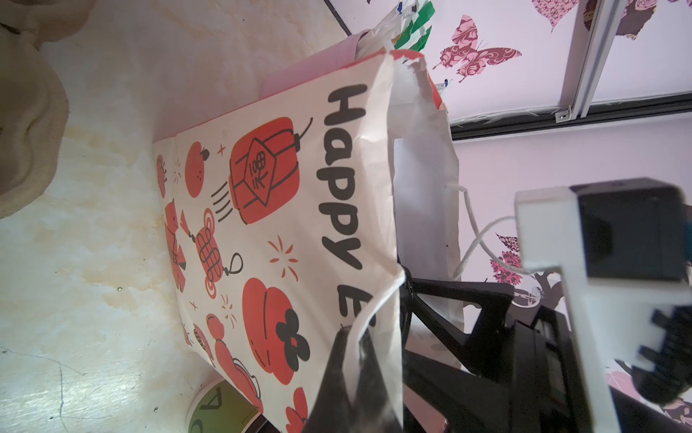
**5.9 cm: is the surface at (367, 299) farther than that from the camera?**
yep

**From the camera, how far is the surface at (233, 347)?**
That's 17.2 cm.

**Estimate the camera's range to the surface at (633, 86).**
It's roughly 56.0 cm from the lens.

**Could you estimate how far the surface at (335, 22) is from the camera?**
That's 46.4 cm.

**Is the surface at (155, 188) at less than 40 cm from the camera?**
yep

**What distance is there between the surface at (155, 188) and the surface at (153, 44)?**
It comes to 13.2 cm.

